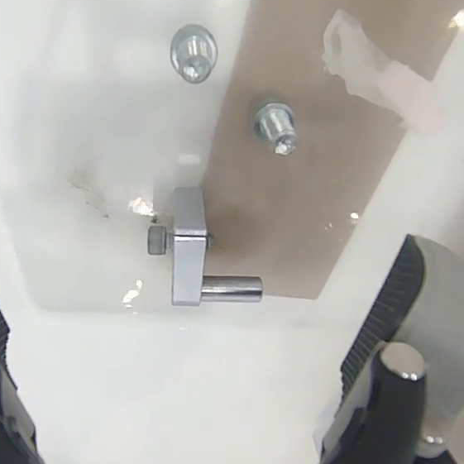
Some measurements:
For a two-finger grasp, how wide is the bolt?
Answer:
0.5 inches.
From where the camera stands, is the bolt or the bracket closer?
Answer:
The bolt.
need distance the bracket seen at [189, 258] to the bolt seen at [193, 55]
Answer:
2.5 inches.
